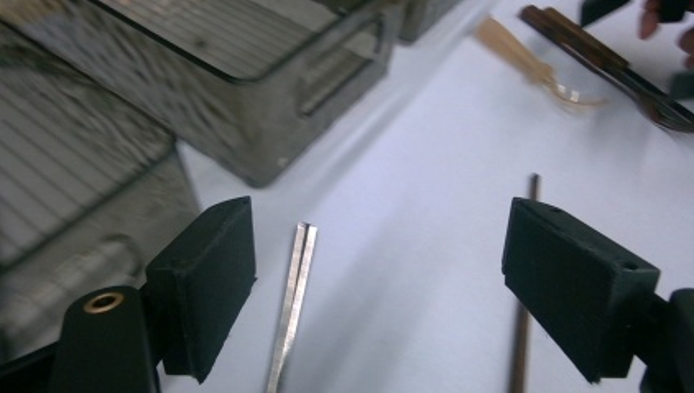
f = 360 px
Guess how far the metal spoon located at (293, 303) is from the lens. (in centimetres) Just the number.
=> 17.5
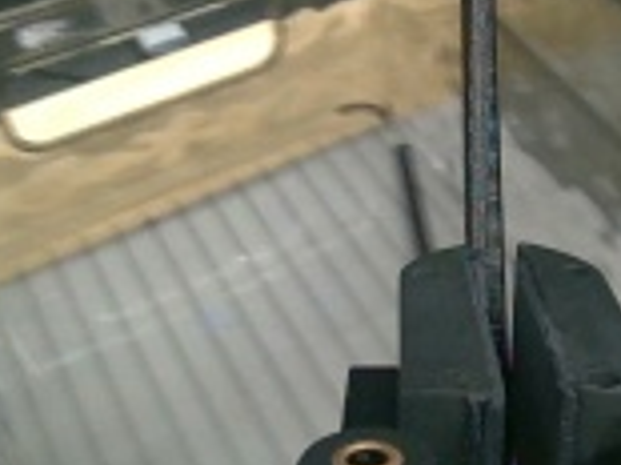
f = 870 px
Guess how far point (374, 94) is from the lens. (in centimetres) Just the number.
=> 29.9
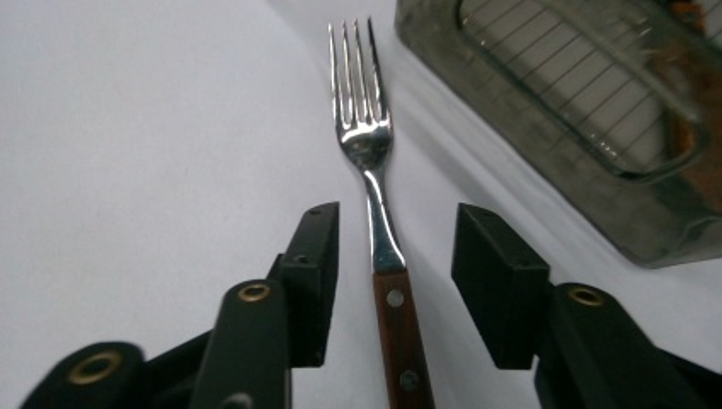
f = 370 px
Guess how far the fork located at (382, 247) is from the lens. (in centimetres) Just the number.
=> 14.1
